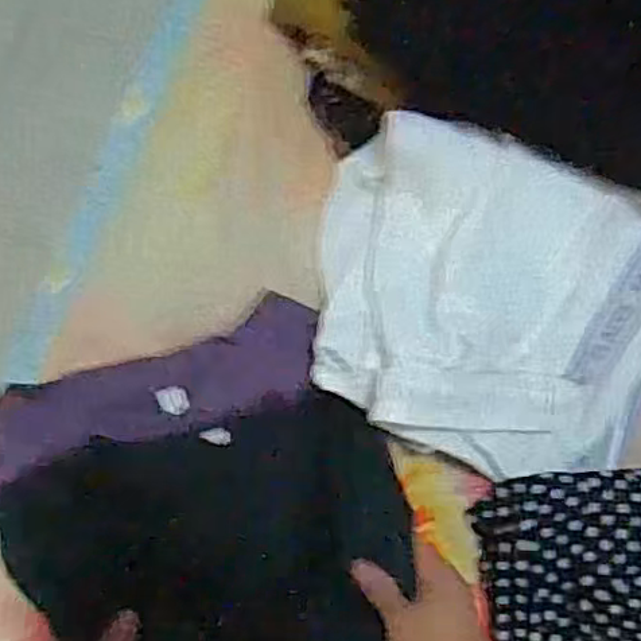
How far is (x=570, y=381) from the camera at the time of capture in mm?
581

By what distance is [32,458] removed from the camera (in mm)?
517

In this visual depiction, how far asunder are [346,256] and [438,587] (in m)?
0.243

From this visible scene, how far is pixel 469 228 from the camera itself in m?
0.557

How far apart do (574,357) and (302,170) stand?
0.248 meters

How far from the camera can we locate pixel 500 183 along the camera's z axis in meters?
0.556

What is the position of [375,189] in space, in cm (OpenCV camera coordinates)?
(4.1, -9.6, 58.5)

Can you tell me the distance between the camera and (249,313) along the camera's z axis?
572mm

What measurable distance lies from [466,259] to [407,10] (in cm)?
17.8

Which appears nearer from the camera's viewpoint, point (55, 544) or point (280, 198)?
point (55, 544)

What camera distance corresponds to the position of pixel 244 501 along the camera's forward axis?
56.0 cm

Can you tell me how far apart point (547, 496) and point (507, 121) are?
27.2cm

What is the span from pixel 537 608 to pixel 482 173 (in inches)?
12.70

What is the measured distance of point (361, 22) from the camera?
572mm

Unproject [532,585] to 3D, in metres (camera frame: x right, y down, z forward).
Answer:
(0.158, 0.198, 0.565)

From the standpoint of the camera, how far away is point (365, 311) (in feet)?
1.845

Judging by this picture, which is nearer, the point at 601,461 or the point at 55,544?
the point at 55,544

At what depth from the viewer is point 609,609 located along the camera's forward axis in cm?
56.1

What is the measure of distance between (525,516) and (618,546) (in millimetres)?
73

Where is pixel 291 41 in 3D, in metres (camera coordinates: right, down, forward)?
(-0.020, -0.206, 0.595)
